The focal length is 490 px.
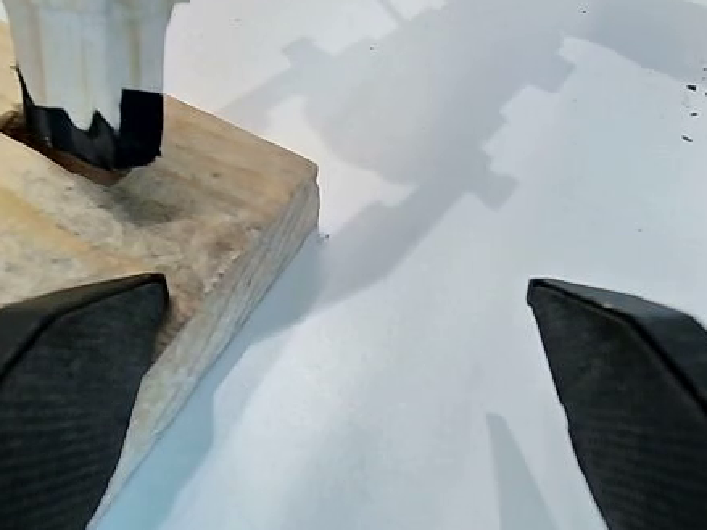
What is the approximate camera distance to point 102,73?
3.62 inches

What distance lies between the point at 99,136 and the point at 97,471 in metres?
0.065

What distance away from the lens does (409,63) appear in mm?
190

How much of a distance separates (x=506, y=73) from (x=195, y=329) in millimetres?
159

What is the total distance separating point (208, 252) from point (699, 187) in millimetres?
163

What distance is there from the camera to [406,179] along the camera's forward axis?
0.158m

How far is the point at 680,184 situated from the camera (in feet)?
0.548

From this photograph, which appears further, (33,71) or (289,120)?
(289,120)

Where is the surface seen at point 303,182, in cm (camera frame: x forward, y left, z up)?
(11.4, 1.2, 1.9)

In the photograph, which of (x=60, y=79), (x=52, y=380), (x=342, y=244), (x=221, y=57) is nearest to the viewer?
(x=52, y=380)

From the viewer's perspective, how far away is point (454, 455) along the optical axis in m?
0.112

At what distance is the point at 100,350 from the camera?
2.95 inches

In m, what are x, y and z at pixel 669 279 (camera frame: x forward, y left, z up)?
(0.145, -0.092, -0.004)

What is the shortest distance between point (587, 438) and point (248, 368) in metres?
0.074

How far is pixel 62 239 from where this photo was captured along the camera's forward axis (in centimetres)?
9.6

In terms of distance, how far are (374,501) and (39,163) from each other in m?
0.102

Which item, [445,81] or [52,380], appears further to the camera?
[445,81]

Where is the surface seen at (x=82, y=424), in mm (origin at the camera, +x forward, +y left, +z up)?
(70, 39, -23)

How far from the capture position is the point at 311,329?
124 millimetres

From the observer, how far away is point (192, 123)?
0.118m

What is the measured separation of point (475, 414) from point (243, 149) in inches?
3.32

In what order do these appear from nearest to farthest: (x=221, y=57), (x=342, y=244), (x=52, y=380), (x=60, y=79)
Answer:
(x=52, y=380) < (x=60, y=79) < (x=342, y=244) < (x=221, y=57)

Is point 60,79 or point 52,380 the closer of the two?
point 52,380
